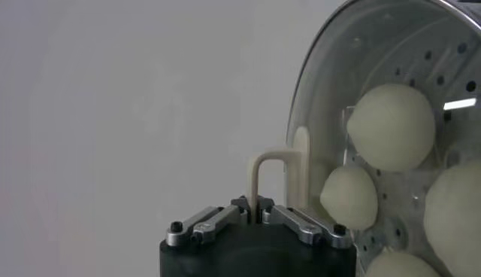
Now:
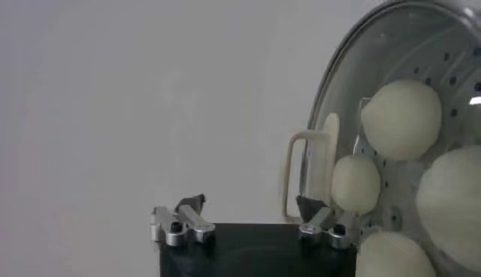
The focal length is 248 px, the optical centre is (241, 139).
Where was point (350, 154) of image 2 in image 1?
[342, 166]
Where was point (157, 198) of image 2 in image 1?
[141, 238]
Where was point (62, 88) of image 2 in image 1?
[15, 134]
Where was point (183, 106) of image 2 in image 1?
[155, 133]
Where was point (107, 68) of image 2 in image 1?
[64, 104]
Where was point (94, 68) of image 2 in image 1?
[50, 107]
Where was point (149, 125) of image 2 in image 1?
[121, 159]
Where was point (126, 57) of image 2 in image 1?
[84, 90]
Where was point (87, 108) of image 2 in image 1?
[48, 151]
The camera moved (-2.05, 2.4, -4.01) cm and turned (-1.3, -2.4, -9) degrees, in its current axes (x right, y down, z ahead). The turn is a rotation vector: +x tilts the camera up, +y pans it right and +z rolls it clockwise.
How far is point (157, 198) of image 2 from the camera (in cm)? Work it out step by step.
In image 1: (141, 238)
Lens distortion: small
Without the rotation = (141, 238) rotated by (1.3, 2.4, 9) degrees = (140, 214)
Shift in x = 140 − 157 = -17 px
Pixels from centre = 140 − 241 = -101 px
Depth = (focal length × move right − pixels from centre × move ahead) ÷ shift = (248 × (-2.05) − (-101) × (-4.01)) ÷ (-17) = (-508.4 − 405.01) ÷ (-17) = -913.41 ÷ (-17) = 53.7 cm
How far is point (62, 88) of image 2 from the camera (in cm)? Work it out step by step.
In image 1: (15, 134)
Lens distortion: small
Without the rotation = (15, 134) rotated by (1.3, 2.4, 9) degrees = (37, 95)
Shift in x = 37 − 62 = -25 px
Pixels from centre = 37 − 241 = -204 px
Depth = (focal length × move right − pixels from centre × move ahead) ÷ shift = (248 × (-2.05) − (-204) × (-4.01)) ÷ (-25) = (-508.4 − 818.04) ÷ (-25) = -1326.44 ÷ (-25) = 53.1 cm
